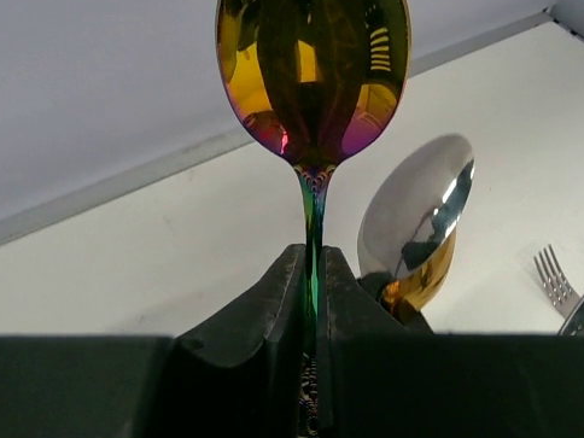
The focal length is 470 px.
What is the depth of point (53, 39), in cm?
29.4
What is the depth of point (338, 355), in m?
0.034
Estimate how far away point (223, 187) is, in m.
0.393
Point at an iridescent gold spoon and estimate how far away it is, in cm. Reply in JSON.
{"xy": [314, 15], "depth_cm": 10.5}
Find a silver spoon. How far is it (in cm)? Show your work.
Position in the image: (415, 208)
Edges: (367, 211), (454, 234)
Size in pixels = sqrt((454 - 367)^2 + (234 - 211)^2) = 90 px
Real size ≈ 3.6 cm
Distance from the camera = focal length * real size / size in pixels = 470 * 3.6 / 90 = 18.8 cm
